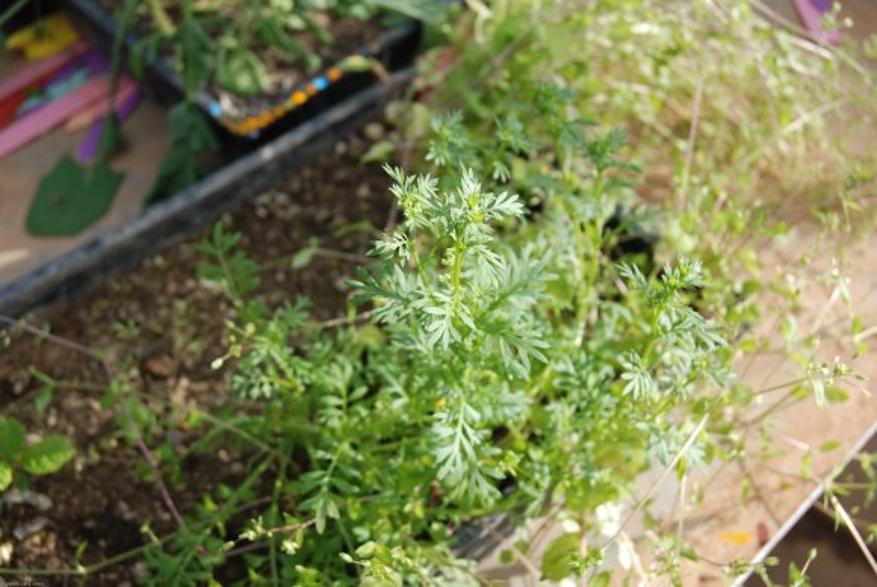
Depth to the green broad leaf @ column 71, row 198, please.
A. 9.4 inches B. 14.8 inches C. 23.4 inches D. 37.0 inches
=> D. 37.0 inches
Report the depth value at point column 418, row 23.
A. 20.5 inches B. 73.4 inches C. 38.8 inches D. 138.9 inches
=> C. 38.8 inches
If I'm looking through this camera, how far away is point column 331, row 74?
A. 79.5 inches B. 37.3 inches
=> B. 37.3 inches
